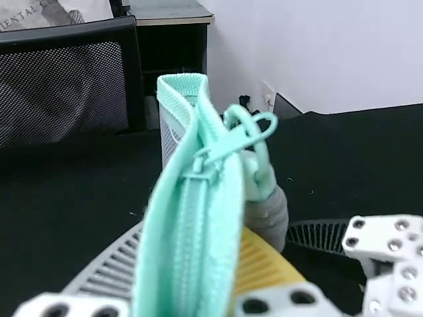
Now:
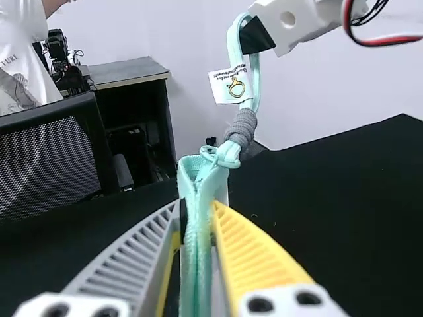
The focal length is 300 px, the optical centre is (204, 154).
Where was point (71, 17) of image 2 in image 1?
out of view
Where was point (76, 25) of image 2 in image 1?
out of view
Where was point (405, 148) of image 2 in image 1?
out of view
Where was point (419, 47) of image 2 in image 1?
out of view
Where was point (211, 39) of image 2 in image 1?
out of view
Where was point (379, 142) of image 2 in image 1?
out of view
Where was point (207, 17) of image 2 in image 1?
out of view
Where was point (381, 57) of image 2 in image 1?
out of view
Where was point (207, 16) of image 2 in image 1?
out of view
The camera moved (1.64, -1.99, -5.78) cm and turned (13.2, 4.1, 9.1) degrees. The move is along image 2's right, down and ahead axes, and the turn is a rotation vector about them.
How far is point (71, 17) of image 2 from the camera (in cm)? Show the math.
Match in image 1: out of view, so can't triangulate
Depth by eye ≈ 151.2 cm
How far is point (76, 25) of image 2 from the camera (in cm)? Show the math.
Match in image 1: out of view, so can't triangulate
Depth by eye ≈ 153.4 cm
